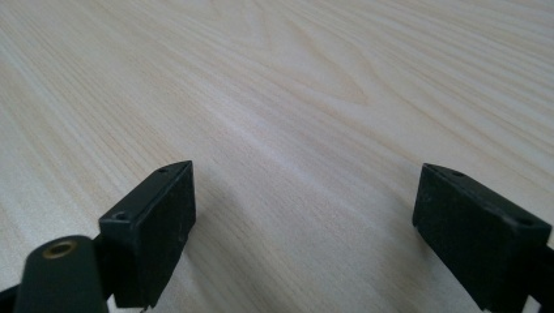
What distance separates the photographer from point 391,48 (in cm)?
14.6

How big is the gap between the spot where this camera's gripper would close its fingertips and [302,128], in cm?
2.1

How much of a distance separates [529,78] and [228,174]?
0.490ft

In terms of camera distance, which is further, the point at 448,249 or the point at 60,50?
the point at 60,50

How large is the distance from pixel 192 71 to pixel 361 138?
0.086 m

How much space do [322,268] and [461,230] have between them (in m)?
0.043

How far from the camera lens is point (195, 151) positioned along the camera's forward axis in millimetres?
116

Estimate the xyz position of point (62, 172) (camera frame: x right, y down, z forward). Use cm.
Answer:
(-8.5, 0.7, 11.2)

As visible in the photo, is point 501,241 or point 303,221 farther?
point 303,221

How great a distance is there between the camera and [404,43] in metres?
0.148

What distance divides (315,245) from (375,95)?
7.5 cm

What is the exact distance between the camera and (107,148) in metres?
0.117

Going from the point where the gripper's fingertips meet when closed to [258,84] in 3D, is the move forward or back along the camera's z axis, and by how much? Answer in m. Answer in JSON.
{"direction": "forward", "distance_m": 0.022}

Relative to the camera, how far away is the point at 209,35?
151 millimetres

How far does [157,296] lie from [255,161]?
62 mm

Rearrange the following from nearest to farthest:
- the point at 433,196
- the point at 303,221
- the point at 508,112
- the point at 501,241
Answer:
the point at 501,241, the point at 433,196, the point at 303,221, the point at 508,112

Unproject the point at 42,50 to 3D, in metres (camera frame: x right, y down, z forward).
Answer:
(-0.121, -0.055, 0.146)

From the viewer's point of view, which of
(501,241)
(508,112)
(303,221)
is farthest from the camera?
(508,112)

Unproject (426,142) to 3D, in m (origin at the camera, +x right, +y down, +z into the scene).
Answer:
(0.063, -0.006, 0.118)

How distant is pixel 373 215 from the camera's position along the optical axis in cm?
10.3

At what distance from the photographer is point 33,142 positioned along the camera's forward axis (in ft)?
0.388

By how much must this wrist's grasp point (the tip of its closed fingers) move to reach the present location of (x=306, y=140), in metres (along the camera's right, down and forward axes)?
(0.004, -0.013, 0.007)

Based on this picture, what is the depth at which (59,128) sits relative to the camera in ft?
0.400

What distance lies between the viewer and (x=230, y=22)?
15.6 cm

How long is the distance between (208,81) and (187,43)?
30mm

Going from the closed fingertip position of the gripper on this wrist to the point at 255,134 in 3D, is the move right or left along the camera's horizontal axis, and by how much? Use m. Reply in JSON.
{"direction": "left", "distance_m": 0.018}

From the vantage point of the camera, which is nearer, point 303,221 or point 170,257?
point 170,257
